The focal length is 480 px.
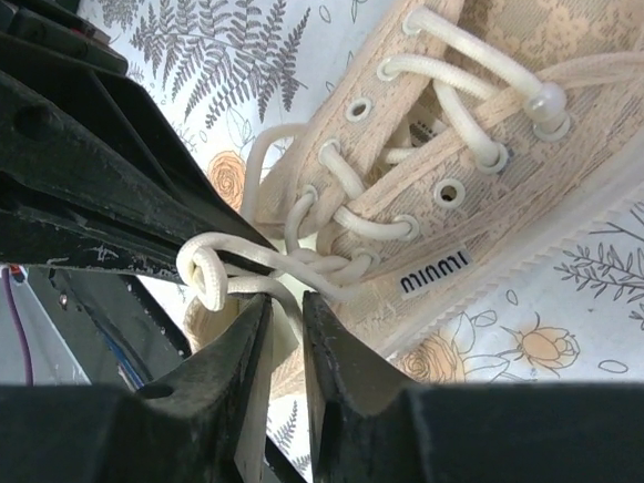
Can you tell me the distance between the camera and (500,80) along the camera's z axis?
135 millimetres

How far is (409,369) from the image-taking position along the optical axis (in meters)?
0.223

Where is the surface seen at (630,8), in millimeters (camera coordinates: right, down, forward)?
(79, -60, 128)

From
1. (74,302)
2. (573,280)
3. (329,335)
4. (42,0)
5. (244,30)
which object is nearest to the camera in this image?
(329,335)

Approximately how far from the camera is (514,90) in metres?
0.129

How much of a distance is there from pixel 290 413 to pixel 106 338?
7.72 inches

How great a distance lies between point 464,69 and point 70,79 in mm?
111

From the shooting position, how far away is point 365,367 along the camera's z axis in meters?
0.086

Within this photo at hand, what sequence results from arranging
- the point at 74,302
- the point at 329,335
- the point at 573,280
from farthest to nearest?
the point at 74,302, the point at 573,280, the point at 329,335

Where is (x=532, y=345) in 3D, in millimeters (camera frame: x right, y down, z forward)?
(81, 40, 190)

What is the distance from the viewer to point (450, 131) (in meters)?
0.135

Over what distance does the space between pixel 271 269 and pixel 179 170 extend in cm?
4.4

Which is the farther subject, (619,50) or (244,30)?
(244,30)

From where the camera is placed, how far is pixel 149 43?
31.1 centimetres

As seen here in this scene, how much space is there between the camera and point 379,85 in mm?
148

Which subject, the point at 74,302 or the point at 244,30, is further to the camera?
the point at 74,302

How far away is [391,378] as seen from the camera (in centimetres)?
8.1

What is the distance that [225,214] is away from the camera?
153 mm

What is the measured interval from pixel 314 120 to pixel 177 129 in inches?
6.78

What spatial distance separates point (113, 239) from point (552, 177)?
0.388ft

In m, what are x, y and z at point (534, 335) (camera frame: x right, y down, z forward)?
(0.081, 0.036, 0.189)

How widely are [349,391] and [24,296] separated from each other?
52.6 centimetres

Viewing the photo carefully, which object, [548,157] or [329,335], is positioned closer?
[329,335]
